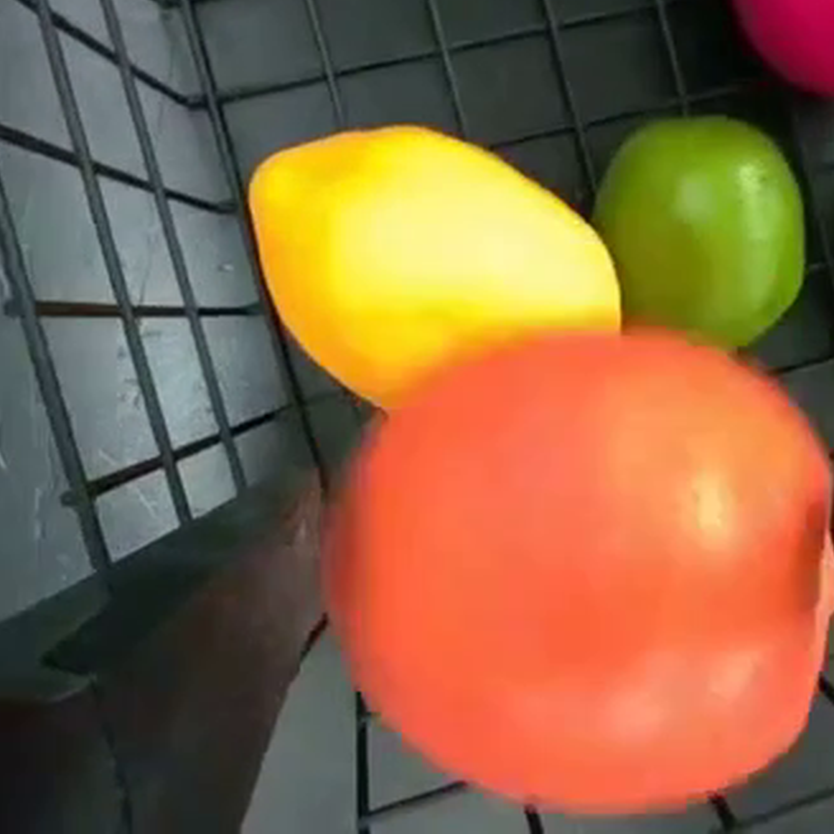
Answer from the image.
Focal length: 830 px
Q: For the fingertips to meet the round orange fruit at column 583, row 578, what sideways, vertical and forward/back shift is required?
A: Left: 0.1 inches; down: 0.2 inches; back: 0.3 inches
